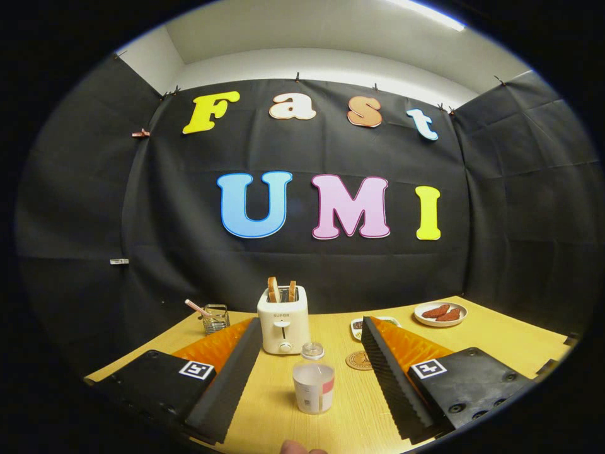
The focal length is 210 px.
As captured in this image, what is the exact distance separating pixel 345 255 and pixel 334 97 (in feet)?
3.21

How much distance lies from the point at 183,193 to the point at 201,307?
1.794 feet

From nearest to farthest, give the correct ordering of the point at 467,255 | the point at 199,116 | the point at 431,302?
the point at 431,302, the point at 199,116, the point at 467,255

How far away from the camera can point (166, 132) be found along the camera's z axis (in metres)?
0.79

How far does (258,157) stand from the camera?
0.82 metres

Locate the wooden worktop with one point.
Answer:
[493, 338]

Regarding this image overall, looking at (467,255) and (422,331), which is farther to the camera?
(467,255)

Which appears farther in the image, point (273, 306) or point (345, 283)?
point (345, 283)

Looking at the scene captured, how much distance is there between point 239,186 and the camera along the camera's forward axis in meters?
0.79

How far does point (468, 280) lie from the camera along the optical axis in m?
0.93

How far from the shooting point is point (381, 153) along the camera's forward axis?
90.2cm

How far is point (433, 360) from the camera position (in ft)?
0.20

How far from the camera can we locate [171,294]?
70.8 centimetres

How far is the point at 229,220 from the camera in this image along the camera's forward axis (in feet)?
2.53

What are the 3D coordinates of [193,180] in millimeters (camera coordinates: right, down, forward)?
(-469, -232, 775)

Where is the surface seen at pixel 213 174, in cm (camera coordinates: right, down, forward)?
(-37.5, -25.6, 79.1)

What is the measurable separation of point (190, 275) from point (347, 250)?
656 mm

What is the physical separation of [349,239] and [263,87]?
106.6 cm
